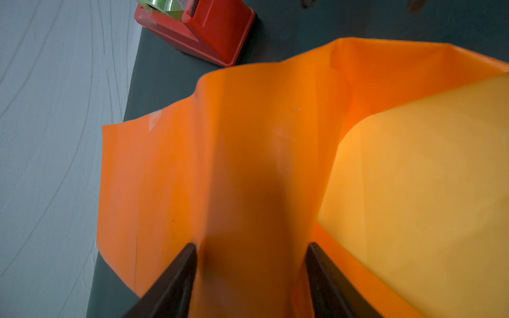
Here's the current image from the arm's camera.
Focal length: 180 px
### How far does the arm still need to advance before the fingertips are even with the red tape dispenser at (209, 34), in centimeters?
Approximately 13.5 cm.

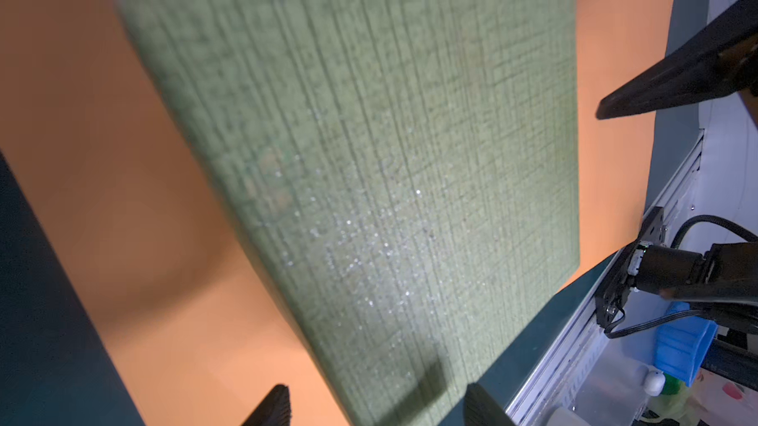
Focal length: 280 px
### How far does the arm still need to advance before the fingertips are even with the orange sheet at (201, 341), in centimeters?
Approximately 2.9 cm.

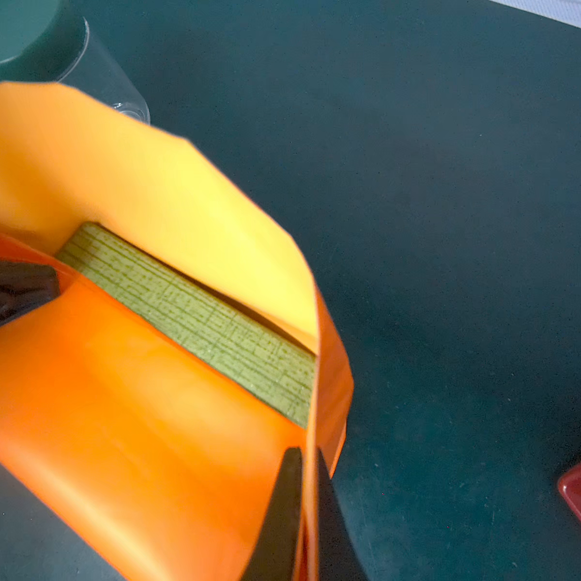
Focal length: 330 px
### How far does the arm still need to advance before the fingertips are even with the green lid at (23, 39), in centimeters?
Approximately 21.3 cm.

